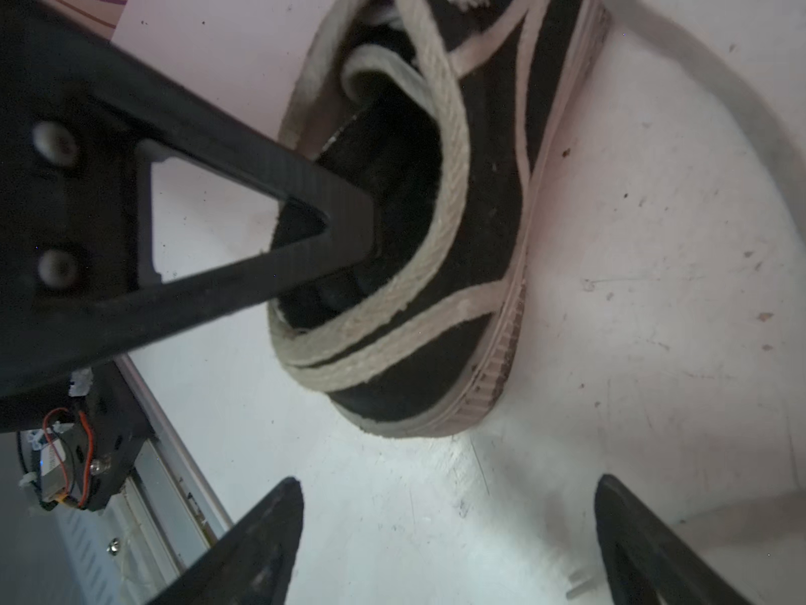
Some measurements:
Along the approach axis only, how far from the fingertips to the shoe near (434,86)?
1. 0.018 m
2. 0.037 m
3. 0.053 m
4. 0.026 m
2
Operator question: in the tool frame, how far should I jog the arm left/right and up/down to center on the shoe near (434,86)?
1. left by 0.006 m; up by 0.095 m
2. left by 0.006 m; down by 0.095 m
1
